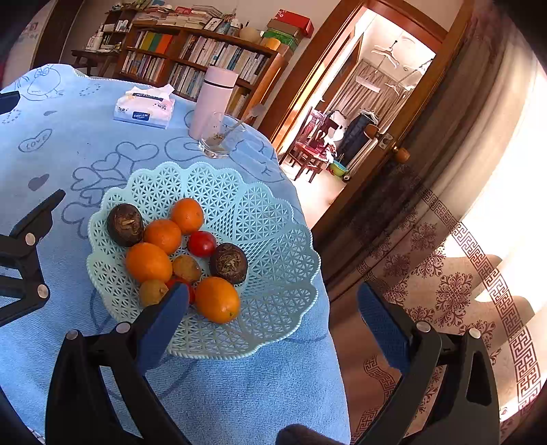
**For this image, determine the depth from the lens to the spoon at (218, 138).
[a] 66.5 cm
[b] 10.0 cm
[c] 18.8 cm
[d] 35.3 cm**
[d]

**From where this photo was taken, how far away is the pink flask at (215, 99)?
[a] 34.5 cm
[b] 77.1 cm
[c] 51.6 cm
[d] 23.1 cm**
[a]

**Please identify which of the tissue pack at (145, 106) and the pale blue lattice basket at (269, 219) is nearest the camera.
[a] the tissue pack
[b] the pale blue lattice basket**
[b]

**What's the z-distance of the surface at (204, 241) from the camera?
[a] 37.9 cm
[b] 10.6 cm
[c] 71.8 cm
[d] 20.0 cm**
[d]

